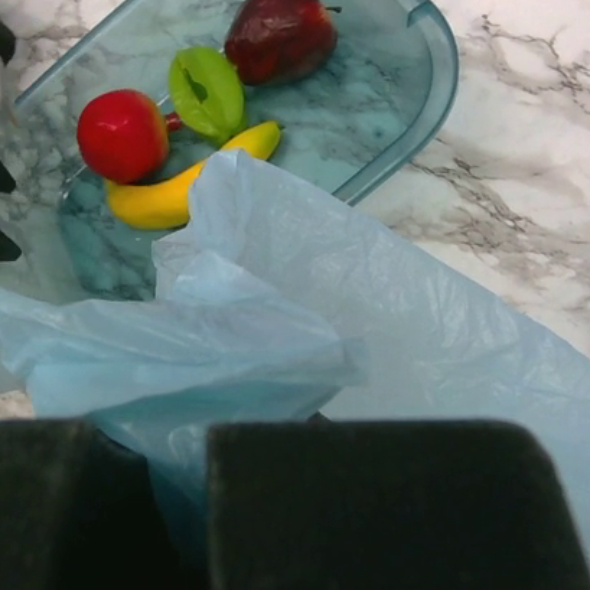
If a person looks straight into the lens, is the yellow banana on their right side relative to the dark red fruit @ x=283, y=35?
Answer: yes
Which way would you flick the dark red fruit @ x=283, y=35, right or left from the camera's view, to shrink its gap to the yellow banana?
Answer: left
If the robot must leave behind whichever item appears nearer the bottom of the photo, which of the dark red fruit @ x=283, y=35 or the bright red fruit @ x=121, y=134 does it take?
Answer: the dark red fruit
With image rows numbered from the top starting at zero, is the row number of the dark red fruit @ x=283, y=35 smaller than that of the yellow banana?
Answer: yes
